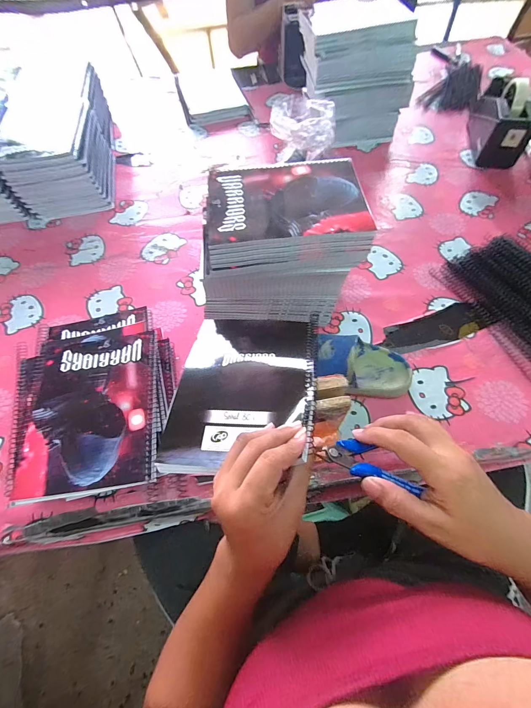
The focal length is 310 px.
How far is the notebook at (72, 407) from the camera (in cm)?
38.1
